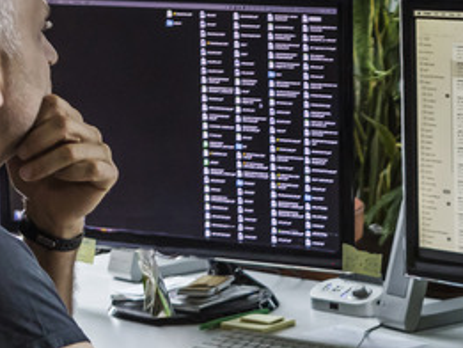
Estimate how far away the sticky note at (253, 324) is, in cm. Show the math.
Edges: (221, 323), (295, 323)
Physical span ≈ 10.8 cm
Apparent span = 295 − 221 = 74 px
Focal length ≈ 1390 px
Depth = focal length × physical span / apparent span = 1390 × 10.8 / 74 = 202.9 cm
